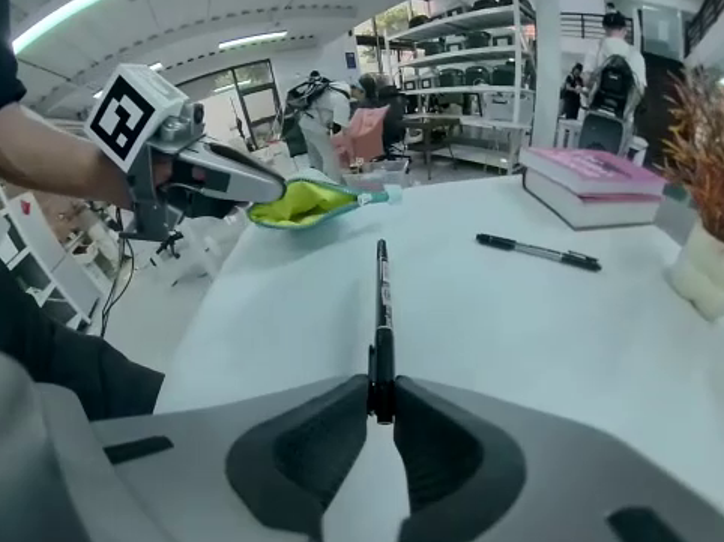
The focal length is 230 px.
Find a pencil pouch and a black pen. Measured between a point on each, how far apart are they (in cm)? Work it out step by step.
Pencil pouch: at (310, 201), depth ≈ 24.5 cm
Black pen: at (570, 258), depth ≈ 21.2 cm
Offset across the image ≈ 29.9 cm
Depth offset = 24.5 − 21.2 = 3.3 cm
Total distance = √(offset across the image² + depth offset²) = √(29.9² + 3.3²) = 30.1 cm
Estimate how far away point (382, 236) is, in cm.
29.8
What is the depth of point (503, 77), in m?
1.758
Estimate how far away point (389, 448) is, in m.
0.117
